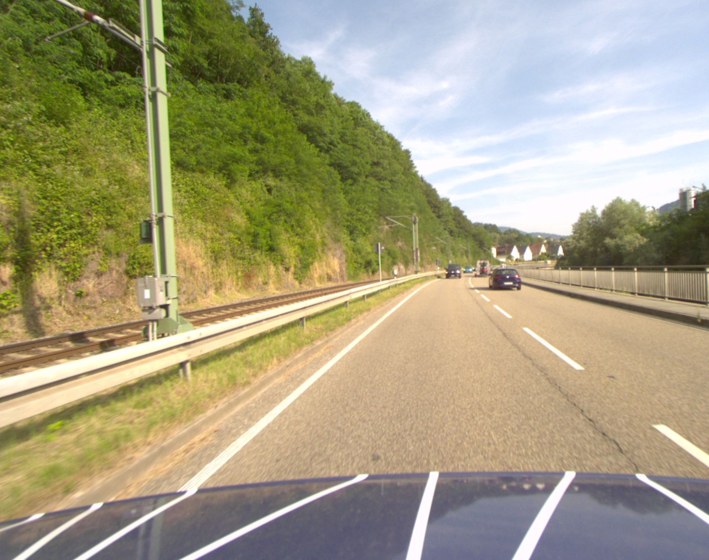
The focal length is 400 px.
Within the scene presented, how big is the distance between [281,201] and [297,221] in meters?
5.26

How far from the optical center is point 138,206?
19.4m

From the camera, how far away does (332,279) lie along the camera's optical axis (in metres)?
39.2

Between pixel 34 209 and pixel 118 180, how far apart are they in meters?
4.72

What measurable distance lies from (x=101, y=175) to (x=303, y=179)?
2135 cm

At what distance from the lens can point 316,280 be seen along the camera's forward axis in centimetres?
3536

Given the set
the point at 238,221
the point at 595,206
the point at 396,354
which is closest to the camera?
the point at 396,354

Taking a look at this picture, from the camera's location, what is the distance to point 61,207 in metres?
15.1

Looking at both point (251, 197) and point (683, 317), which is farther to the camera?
point (251, 197)

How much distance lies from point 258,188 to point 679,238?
46558mm

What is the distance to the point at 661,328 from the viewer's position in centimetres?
877

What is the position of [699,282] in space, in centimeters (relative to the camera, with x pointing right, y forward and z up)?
(1027, 1019, -10)

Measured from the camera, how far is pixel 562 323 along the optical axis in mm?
10444

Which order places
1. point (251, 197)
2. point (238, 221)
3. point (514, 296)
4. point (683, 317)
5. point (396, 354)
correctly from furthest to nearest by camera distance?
1. point (251, 197)
2. point (238, 221)
3. point (514, 296)
4. point (683, 317)
5. point (396, 354)

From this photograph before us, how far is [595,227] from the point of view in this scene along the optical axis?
63626 millimetres

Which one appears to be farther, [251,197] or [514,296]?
[251,197]

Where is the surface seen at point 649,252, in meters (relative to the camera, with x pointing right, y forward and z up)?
(35.11, 41.78, 3.26)

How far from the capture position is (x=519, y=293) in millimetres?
21554

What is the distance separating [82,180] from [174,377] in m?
15.7

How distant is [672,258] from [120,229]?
186ft

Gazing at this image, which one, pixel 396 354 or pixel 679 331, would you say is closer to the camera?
pixel 396 354

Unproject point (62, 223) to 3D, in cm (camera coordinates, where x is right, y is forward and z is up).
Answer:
(-900, 1501, 181)

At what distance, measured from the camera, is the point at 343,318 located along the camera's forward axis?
11.5m
